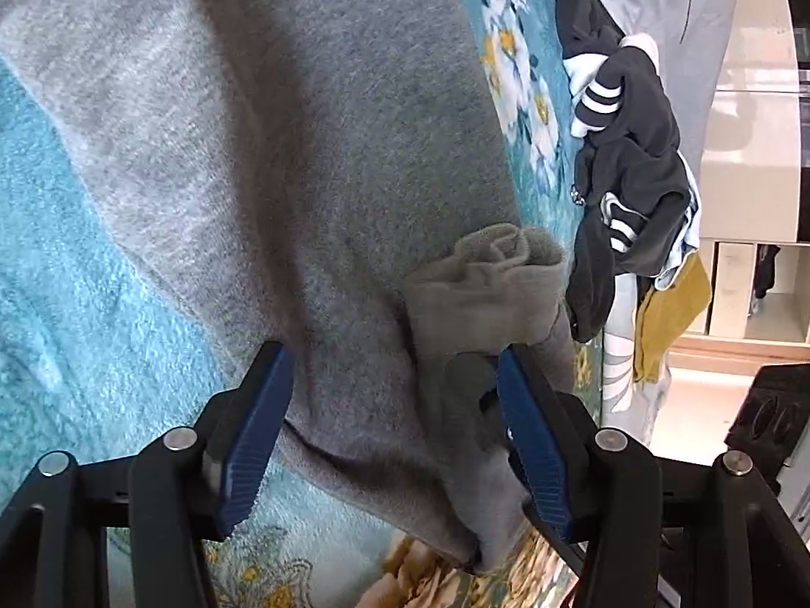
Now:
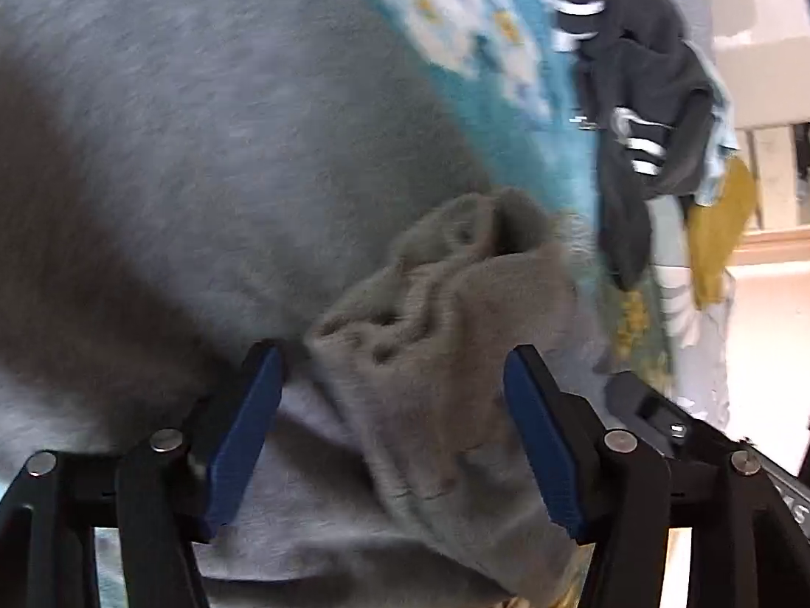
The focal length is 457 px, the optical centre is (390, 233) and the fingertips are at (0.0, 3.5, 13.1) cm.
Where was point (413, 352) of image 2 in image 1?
[472, 312]
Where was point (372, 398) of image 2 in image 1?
[444, 336]
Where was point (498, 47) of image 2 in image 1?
[532, 122]
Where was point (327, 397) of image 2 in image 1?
[408, 331]
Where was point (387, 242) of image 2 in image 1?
[453, 242]
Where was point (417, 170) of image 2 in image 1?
[479, 197]
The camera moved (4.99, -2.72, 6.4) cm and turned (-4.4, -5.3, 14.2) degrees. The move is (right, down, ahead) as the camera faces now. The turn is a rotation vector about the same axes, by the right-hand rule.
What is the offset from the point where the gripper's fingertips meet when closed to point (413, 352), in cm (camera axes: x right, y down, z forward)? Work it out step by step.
Match in image 1: (472, 312)
Lens distortion: small
Corrected for the turn = (472, 312) rotated by (4.4, 5.3, -14.2) degrees = (528, 250)
Parallax in x = 528 − 413 = 115 px
Pixels from centre = 528 − 390 = 138 px
Depth = (focal length × move right − pixels from centre × move ahead) / parallax = (457 × 4.99 − 138 × 6.4) / 115 = (2280.43 − 883.2) / 115 = 1397.23 / 115 = 12.1 cm
Right of the camera = (x − centre x) × depth / focal length = (413 − 390) × 12.1 / 457 = 0.6 cm
Down from the camera = (y − centre y) × depth / focal length = (352 − 233) × 12.1 / 457 = 3.2 cm
Offset = (right, down, depth) − fingertips = (0.6, 3.2, 12.1) − (0.0, 3.5, 13.1) = (0.6, -0.3, -1.0) cm
If I closed now, would that point be between the fingertips? yes
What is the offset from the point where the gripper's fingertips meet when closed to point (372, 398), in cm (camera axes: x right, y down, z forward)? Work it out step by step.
Match in image 1: (444, 336)
Lens distortion: small
Corrected for the turn = (444, 336) rotated by (4.4, 5.3, -14.2) degrees = (506, 280)
Parallax in x = 506 − 372 = 134 px
Pixels from centre = 506 − 390 = 116 px
Depth = (focal length × move right − pixels from centre × move ahead) / parallax = (457 × 4.99 − 116 × 6.4) / 134 = (2280.43 − 742.4) / 134 = 1538.03 / 134 = 11.5 cm
Right of the camera ≈ -0.5 cm
Down from the camera ≈ 4.3 cm
Offset = (right, down, depth) − fingertips = (-0.5, 4.3, 11.5) − (0.0, 3.5, 13.1) = (-0.5, 0.8, -1.6) cm
If I closed now, would that point be between the fingertips? yes
